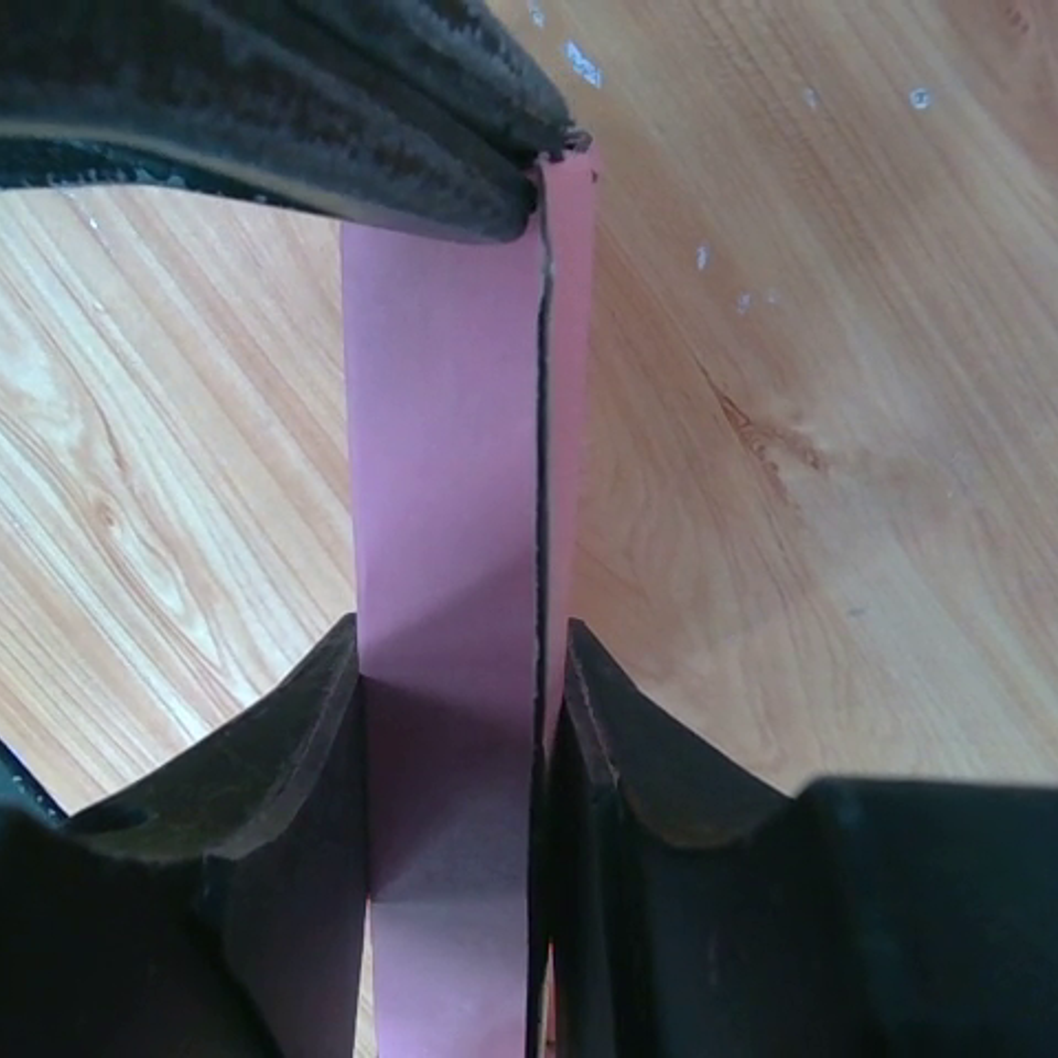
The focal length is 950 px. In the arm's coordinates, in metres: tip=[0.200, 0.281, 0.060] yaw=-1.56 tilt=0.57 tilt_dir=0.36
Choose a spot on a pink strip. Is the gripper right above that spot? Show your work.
Pink strip: pixel (444, 298)
Going straight down, the gripper lands at: (482, 535)
Error right in the picture ~ 0.015 m (as if seen from straight overhead; perspective puts the point's pixel left of the landing spot)
Error up in the picture ~ 0.057 m
Picture right, in the arm's axes = (cos(yaw), sin(yaw)) = (cos(-1.56), sin(-1.56)) = (0.011, -1.000)
Picture up, in the arm's axes = (-sin(yaw), cos(yaw)) = (1.000, 0.011)
Move = error right * picture right + error up * picture up = 0.015 * (0.011, -1.000) + 0.057 * (1.000, 0.011) = (0.057, -0.014) m
New position = tip + move = (0.200, 0.281) + (0.057, -0.014) = (0.257, 0.267) m
Distance to move = sqrt(0.057**2 + (-0.014)**2) = 0.059 m
Lined up (within 0.02 m)? 0.059 >= 0.02, so no
